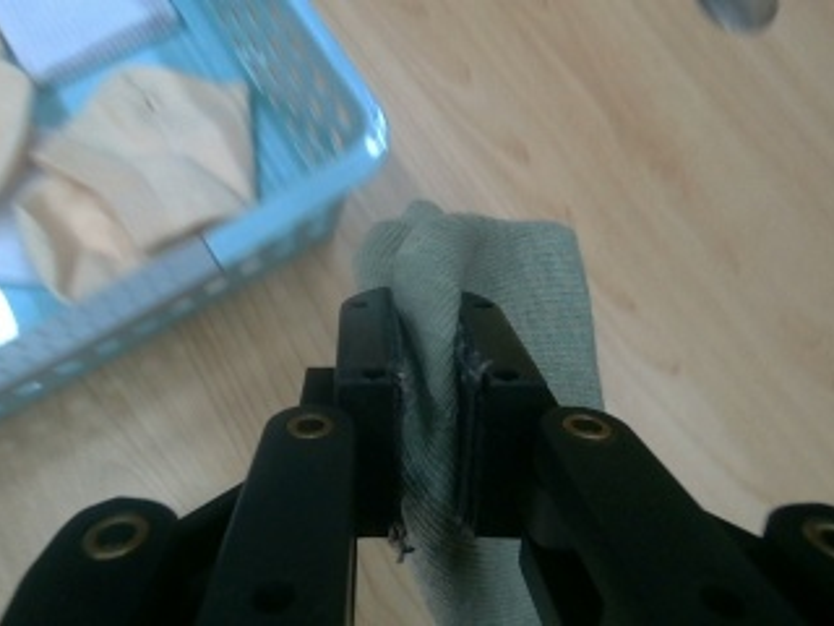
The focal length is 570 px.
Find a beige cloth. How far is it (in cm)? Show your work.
Pixel: (147, 163)
Edges: (21, 229), (246, 104)
Size in pixels = √((246 − 21)² + (229 − 104)²) = 257 px
Physical size ≈ 10.7 cm
Distance = focal length × physical size / size in pixels = 570 × 10.7 / 257 = 23.7 cm
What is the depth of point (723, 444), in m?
0.247
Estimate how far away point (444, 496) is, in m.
0.086
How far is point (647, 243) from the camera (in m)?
0.266
